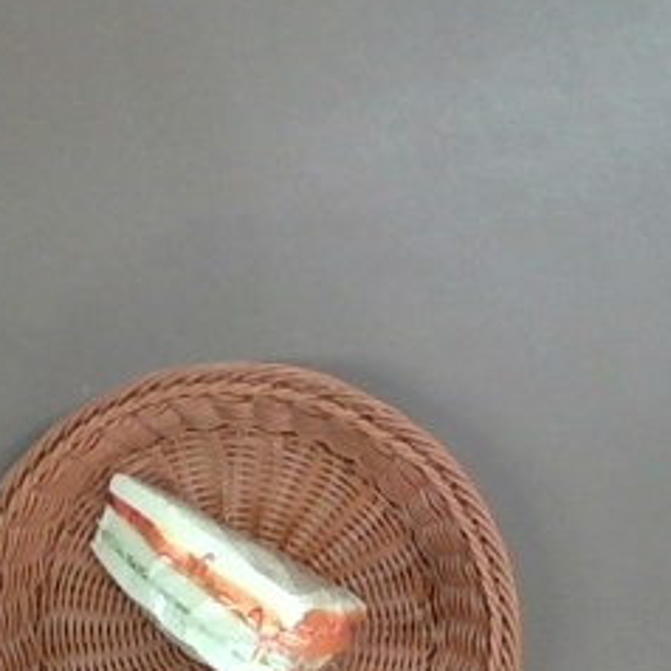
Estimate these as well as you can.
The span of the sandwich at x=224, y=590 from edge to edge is 5.8cm.
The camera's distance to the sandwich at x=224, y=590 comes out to 51.1cm.
